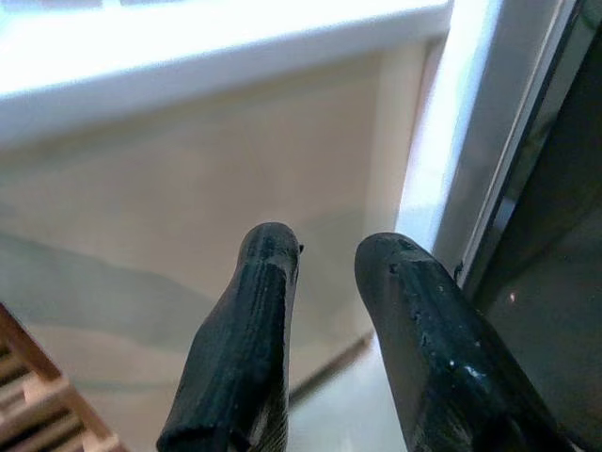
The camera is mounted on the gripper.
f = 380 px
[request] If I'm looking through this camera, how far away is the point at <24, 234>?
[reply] 0.300 metres
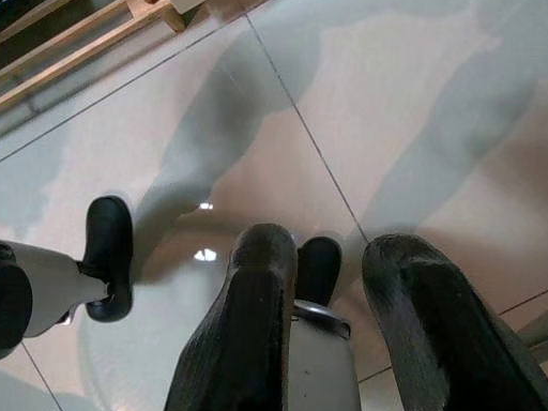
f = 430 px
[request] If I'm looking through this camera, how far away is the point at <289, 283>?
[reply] 0.082 metres
